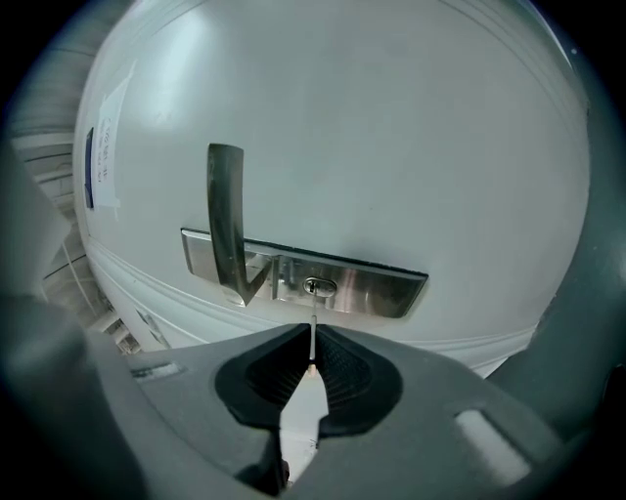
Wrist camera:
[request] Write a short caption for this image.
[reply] Gripper lining up a key with a lock
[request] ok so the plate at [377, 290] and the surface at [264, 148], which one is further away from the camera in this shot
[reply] plate at [377, 290]
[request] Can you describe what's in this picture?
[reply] A gripper with black fingertips holds a key up to the lock beside a metal handle on a pale door, seen through a wide-angle lens.
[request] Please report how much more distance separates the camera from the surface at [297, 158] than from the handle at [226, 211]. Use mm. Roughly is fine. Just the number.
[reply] 28
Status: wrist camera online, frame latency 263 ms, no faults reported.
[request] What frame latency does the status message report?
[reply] The reported frame latency is 263 ms.
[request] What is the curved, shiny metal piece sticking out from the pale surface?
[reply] A door handle
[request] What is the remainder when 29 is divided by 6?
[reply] 5
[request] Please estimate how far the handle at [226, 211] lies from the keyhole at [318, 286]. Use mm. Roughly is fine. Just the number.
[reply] 113
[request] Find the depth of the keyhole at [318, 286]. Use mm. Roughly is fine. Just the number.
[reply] 156
